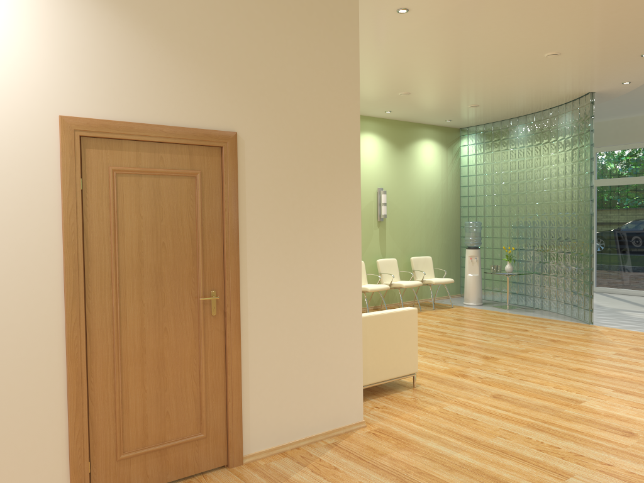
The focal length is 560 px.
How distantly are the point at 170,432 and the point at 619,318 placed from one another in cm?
759

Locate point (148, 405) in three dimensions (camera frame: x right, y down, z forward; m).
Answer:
(-1.00, 0.95, 3.22)

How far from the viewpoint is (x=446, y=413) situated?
4.48 meters

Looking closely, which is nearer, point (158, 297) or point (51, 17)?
point (51, 17)

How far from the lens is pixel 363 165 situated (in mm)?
9566

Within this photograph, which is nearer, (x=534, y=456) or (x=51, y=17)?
(x=51, y=17)

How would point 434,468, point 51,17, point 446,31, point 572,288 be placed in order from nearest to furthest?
1. point 51,17
2. point 434,468
3. point 446,31
4. point 572,288

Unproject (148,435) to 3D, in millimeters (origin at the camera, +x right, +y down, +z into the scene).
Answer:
(-1003, 1123, 3227)

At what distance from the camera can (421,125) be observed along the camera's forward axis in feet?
34.2

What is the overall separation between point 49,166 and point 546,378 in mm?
4725

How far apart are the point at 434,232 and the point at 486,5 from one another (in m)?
6.31

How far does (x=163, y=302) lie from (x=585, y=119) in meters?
7.19

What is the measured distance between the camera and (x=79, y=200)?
9.68 ft

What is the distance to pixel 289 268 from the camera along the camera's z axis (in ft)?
12.4

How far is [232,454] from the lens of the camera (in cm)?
353

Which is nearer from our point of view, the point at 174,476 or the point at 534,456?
the point at 174,476

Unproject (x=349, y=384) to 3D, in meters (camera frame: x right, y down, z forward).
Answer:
(0.20, 1.06, 4.12)

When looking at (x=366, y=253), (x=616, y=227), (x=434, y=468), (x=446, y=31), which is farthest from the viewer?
(x=616, y=227)

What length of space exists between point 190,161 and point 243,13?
1.02 meters

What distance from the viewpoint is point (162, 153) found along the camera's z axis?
324cm

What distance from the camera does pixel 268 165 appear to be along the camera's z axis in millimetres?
3664

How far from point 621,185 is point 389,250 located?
5117mm

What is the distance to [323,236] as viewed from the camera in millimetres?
3947
